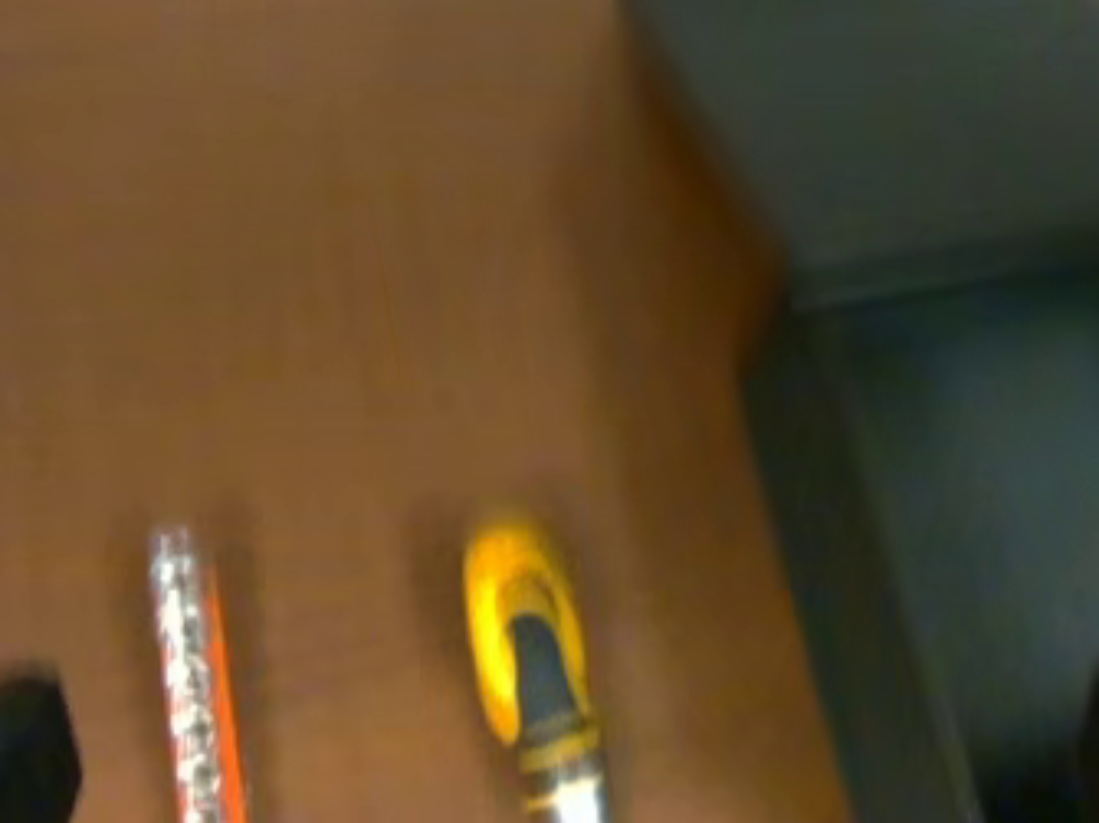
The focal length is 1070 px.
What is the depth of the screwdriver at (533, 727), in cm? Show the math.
Real size: about 2.8 cm
Endpoints: (497, 735), (594, 716)
Size in the image = sqrt((594 - 497)^2 + (735 - 716)^2) = 99 px
Distance = focal length * real size / size in the image = 1070 * 2.8 / 99 = 30.3 cm
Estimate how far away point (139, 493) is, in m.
0.34
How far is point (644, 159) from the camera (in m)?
0.40
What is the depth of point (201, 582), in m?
0.32
